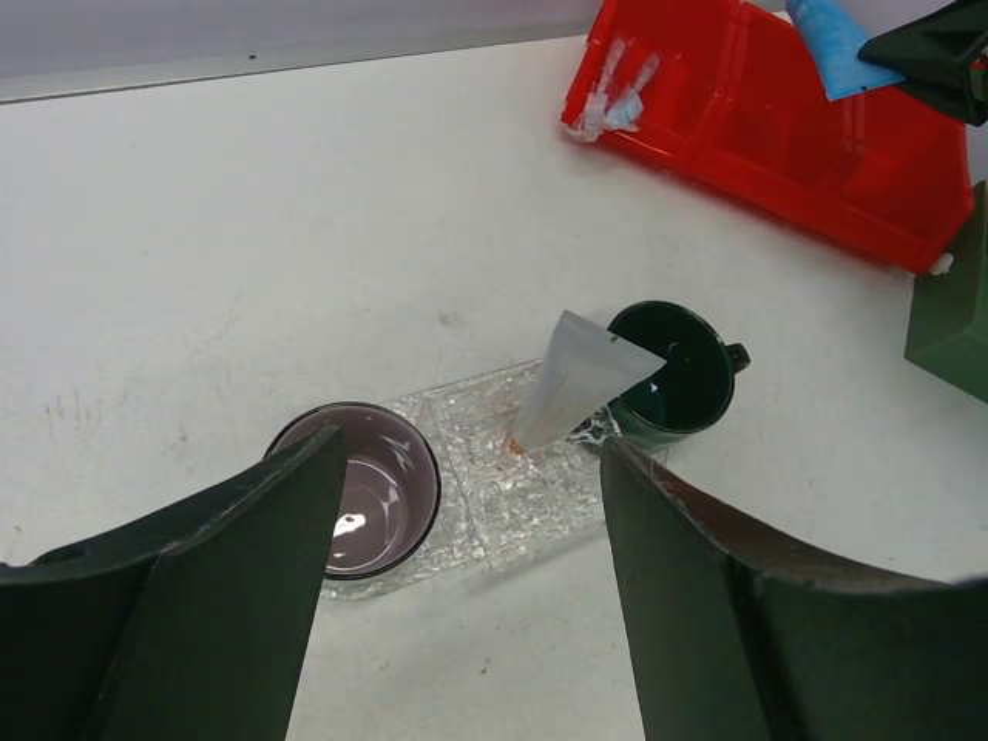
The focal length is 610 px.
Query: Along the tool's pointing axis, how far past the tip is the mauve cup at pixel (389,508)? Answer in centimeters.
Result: 9.1
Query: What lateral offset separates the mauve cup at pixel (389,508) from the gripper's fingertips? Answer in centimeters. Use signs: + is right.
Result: -5.8
